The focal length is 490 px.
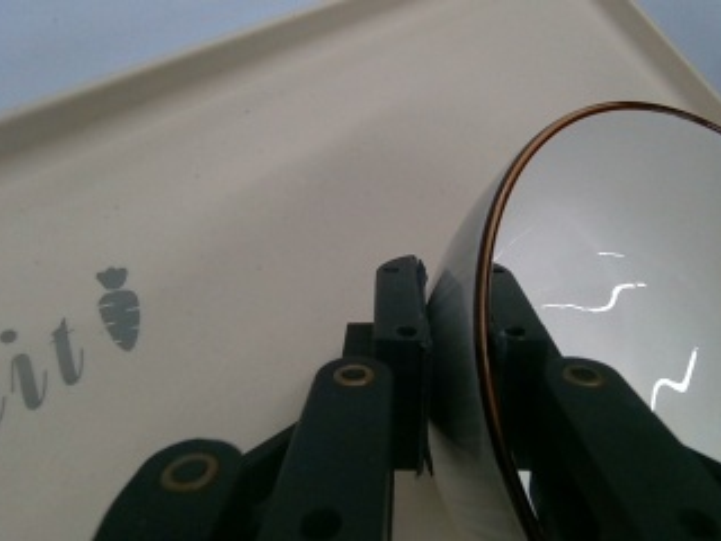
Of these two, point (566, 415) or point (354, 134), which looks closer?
point (566, 415)

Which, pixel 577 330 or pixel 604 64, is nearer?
pixel 577 330

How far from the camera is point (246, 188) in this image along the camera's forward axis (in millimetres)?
138

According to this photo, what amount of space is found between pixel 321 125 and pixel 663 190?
97 mm

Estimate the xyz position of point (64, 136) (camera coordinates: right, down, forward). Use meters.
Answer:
(-0.072, -0.033, 0.122)

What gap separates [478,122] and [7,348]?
0.154 m

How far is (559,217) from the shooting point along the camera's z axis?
0.406 feet

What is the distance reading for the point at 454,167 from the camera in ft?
0.542

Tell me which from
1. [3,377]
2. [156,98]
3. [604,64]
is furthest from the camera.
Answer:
[604,64]

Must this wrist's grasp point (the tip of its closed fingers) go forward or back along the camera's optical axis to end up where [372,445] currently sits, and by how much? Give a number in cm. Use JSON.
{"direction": "back", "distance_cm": 5.4}

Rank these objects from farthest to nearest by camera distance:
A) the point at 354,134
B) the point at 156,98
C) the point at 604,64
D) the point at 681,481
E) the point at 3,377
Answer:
the point at 604,64 → the point at 354,134 → the point at 156,98 → the point at 3,377 → the point at 681,481

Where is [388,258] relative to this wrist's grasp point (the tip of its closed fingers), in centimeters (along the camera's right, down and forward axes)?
(-0.8, -1.1, 3.2)

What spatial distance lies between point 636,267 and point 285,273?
95 millimetres

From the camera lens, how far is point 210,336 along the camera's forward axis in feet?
0.396

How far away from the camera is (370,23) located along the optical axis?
17.3cm

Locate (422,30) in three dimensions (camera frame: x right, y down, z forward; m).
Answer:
(0.024, -0.091, 0.184)

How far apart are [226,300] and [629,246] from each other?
0.106m

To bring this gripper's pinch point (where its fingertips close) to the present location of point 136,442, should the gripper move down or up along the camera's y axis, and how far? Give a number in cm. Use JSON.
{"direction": "down", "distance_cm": 3.0}

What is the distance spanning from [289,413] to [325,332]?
23 mm

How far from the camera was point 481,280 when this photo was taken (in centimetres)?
7.5

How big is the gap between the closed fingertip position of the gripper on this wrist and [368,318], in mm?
27

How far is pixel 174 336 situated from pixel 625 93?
21.4 cm

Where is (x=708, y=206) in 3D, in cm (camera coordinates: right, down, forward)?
(7.8, -1.4, 10.5)

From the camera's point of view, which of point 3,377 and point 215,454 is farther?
point 3,377

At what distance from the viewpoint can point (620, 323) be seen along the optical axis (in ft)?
0.444

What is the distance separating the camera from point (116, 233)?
12.2 centimetres

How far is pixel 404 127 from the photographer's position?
16.4cm
